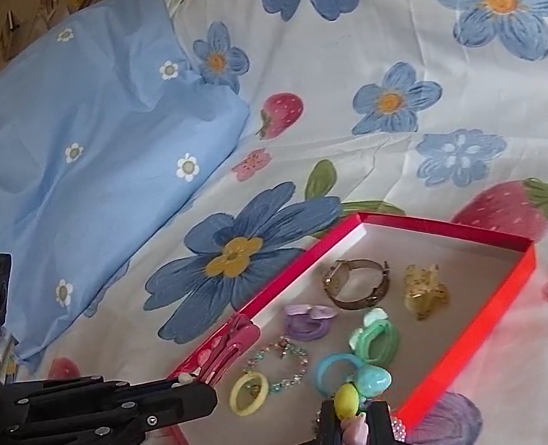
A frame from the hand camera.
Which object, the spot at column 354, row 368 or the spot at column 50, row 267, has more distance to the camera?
spot at column 50, row 267
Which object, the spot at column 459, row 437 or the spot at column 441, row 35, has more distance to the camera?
spot at column 441, row 35
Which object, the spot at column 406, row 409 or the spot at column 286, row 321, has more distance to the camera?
spot at column 286, row 321
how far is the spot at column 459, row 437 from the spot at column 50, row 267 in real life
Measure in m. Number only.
0.664
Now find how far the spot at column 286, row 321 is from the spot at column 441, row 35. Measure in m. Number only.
0.421
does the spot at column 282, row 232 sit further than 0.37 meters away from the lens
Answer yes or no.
Yes
